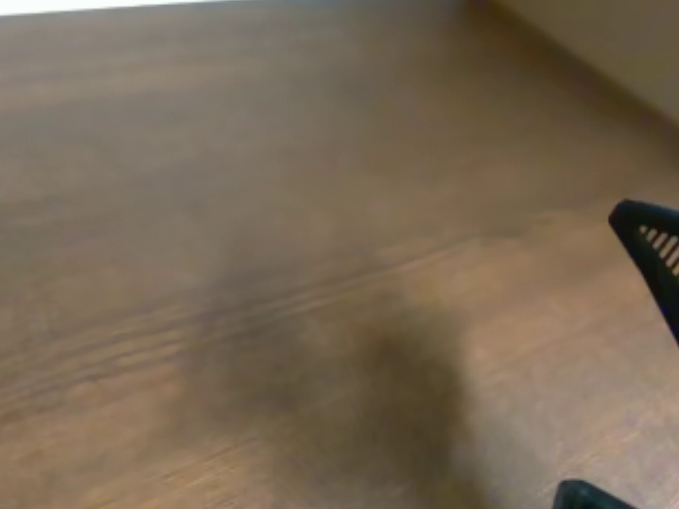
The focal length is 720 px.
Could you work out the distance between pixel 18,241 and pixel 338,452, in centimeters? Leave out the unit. 25.0
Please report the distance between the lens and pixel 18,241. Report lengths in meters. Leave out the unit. 0.455
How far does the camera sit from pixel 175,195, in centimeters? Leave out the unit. 54.8
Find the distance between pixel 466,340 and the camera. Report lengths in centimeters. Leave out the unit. 55.0
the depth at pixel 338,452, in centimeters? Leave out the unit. 43.4
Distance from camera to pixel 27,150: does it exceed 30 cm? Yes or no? yes
